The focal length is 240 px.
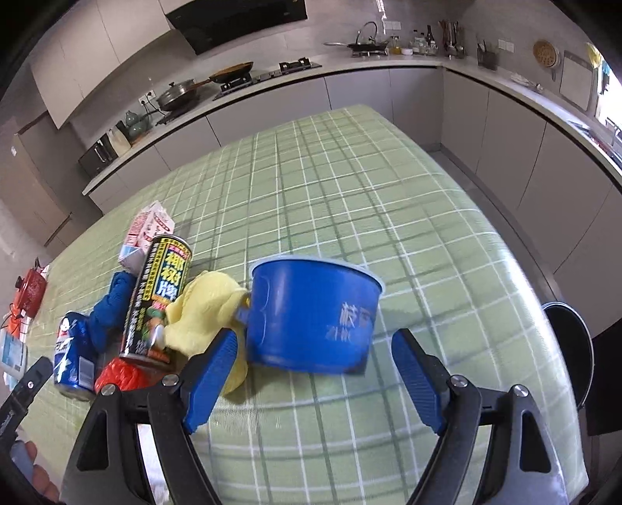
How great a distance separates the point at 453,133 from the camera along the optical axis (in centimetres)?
131.0

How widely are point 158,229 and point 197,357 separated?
0.798ft

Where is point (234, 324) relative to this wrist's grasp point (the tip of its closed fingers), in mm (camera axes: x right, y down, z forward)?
(-50, -1, 11)

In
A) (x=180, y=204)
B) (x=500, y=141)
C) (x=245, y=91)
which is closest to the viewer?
(x=180, y=204)

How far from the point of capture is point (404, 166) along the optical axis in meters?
0.253

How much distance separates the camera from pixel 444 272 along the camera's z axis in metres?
0.169

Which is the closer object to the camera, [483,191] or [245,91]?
[245,91]

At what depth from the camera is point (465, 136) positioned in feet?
3.900

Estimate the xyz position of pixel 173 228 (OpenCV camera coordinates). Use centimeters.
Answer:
(-19.3, -5.3, 28.8)

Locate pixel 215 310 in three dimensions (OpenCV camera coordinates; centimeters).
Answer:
(-6.1, 2.7, 13.8)

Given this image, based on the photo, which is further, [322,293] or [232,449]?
[232,449]

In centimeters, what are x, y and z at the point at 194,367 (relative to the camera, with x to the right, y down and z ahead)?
(-4.6, 3.9, 7.8)

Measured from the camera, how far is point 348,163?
27.7 cm

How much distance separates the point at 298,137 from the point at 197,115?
4.162 feet

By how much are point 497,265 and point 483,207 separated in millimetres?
1441

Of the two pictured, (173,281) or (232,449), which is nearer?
(232,449)

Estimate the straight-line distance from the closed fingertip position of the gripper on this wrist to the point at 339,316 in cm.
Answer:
3.2

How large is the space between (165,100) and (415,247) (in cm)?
185.9

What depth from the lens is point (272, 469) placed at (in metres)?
0.116

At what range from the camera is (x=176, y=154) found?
1.285 m

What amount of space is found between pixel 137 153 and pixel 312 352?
6.079ft

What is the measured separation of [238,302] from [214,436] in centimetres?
10.8

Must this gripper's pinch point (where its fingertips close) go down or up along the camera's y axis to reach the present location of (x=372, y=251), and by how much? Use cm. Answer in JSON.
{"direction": "up", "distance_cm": 5.0}

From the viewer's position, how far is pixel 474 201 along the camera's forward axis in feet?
4.073

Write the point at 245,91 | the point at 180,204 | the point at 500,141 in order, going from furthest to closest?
the point at 245,91, the point at 500,141, the point at 180,204

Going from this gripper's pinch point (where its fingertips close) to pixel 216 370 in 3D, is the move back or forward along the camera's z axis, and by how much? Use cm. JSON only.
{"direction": "back", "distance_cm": 4.3}

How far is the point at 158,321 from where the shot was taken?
0.524ft
